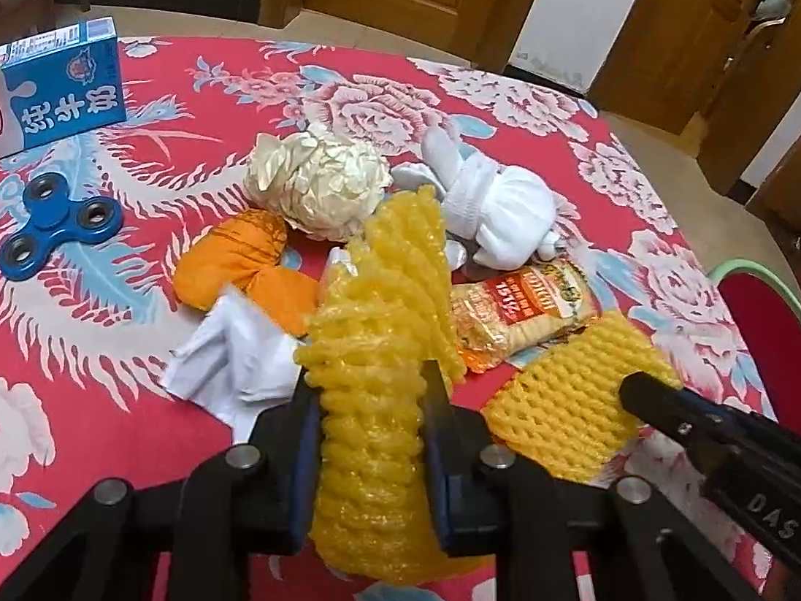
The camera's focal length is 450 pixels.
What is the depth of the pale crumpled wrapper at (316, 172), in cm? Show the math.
Physical span ~ 4.5 cm
Opposite edges: (288, 221), (340, 133)
Apparent span = sqrt((340 - 288)**2 + (221 - 133)**2) = 102 px
Depth = focal length * physical span / apparent span = 450 * 4.5 / 102 = 19.9 cm
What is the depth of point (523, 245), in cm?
19.9
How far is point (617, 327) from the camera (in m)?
0.18
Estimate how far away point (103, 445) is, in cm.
13.8
